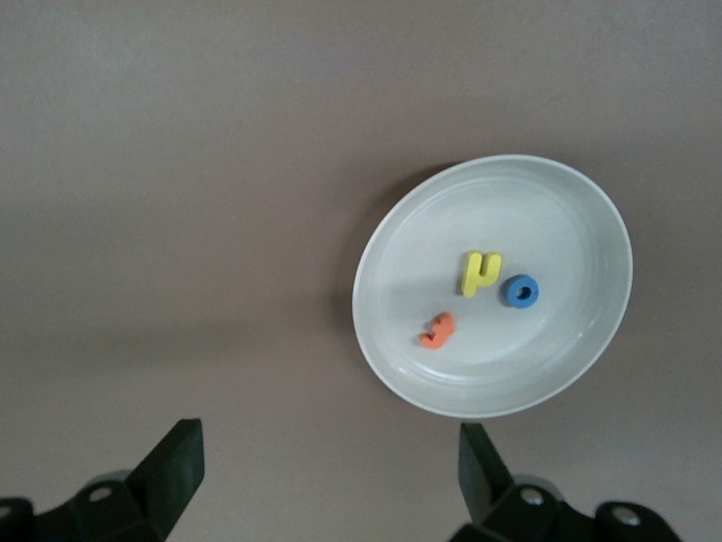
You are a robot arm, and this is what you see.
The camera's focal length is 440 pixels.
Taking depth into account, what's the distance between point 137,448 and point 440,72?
36.6 cm.
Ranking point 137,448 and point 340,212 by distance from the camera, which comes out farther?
Point 137,448.
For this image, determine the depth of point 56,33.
25.0 cm.
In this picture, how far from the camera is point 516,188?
29.3 cm.
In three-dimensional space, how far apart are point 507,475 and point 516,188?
21.9 cm.
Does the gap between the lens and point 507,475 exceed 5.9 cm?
Yep.
